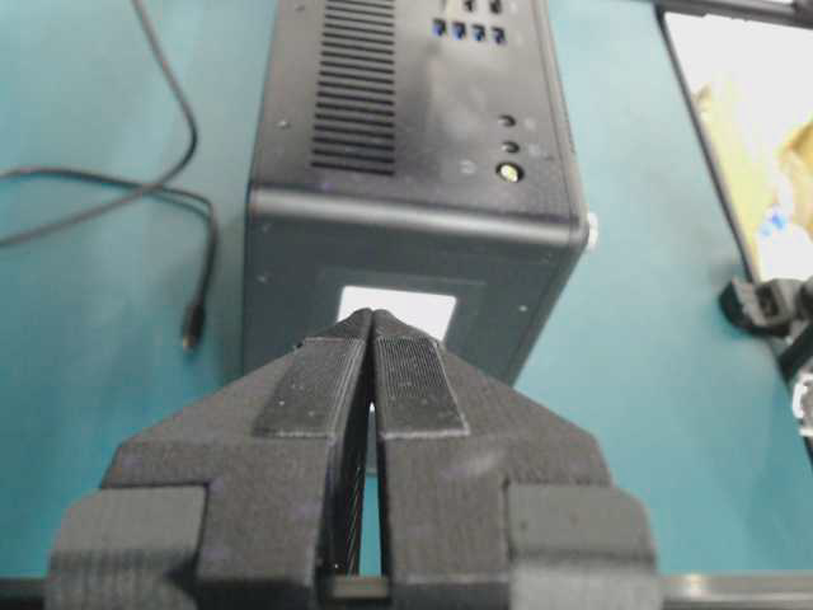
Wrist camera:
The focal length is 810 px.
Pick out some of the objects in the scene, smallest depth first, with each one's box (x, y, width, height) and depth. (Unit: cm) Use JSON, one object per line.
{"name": "black computer case", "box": [244, 0, 344, 383], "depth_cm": 29.2}
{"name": "black cable", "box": [0, 0, 218, 349], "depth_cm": 45.5}
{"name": "black clamp", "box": [720, 278, 93, 102], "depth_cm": 53.3}

